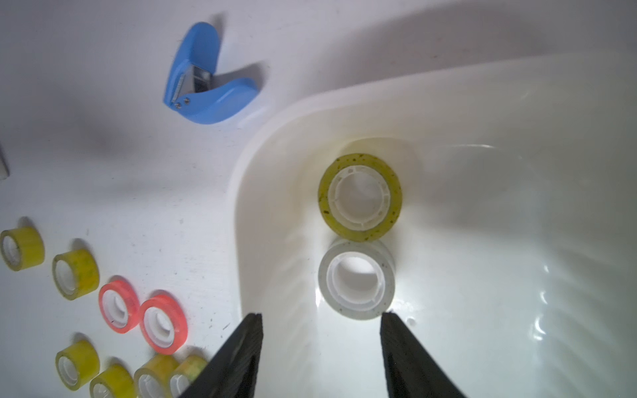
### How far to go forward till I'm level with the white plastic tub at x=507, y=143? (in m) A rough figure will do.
0.05 metres.

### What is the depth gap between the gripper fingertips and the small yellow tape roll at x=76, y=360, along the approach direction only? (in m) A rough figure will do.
0.09 metres more.

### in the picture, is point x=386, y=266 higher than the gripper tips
Yes.

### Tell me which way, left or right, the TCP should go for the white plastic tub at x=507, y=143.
Right, that's it.

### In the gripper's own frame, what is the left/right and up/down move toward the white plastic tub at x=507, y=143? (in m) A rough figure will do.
The in-plane displacement from the gripper axis to the white plastic tub at x=507, y=143 amounts to 0.10 metres to the right and 0.06 metres up.

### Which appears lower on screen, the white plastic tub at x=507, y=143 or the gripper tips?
In the image, the gripper tips appear lower than the white plastic tub at x=507, y=143.

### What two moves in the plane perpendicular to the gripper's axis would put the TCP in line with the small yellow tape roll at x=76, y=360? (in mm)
Shift 279 millimetres to the left and 183 millimetres down.

